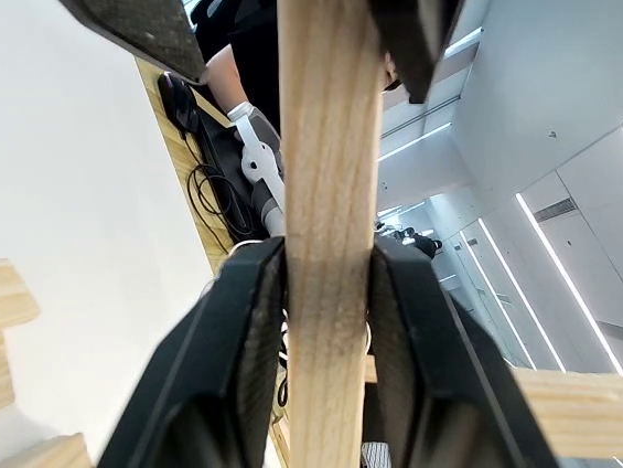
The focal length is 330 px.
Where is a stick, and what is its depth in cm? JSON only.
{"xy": [325, 203], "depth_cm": 8.3}
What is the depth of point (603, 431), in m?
0.127
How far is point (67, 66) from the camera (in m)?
0.336
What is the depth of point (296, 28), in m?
0.073
